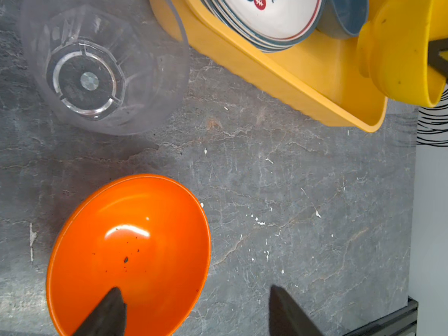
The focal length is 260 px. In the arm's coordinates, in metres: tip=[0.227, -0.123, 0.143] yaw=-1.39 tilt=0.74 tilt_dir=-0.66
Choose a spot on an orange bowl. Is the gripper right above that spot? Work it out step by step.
Orange bowl: at (136, 244)
Going straight down, the gripper lands at: (103, 224)
Error right in the picture ≈ 0.030 m
Error up in the picture ≈ -0.023 m
Picture right, in the arm's axes = (cos(yaw), sin(yaw)) = (cos(-1.39), sin(-1.39)) = (0.180, -0.984)
Picture up, in the arm's axes = (-sin(yaw), cos(yaw)) = (0.984, 0.180)
Move = error right × picture right + error up × picture up = 0.030 × (0.180, -0.984) + (-0.023) × (0.984, 0.180) = (-0.017, -0.034) m
Target = tip + move = (0.227, -0.123) + (-0.017, -0.034) = (0.210, -0.157) m
Length of the move = √((-0.017)² + (-0.034)²) = 0.038 m
Lined up (within 0.02 m)? 0.038 ≥ 0.02, so no
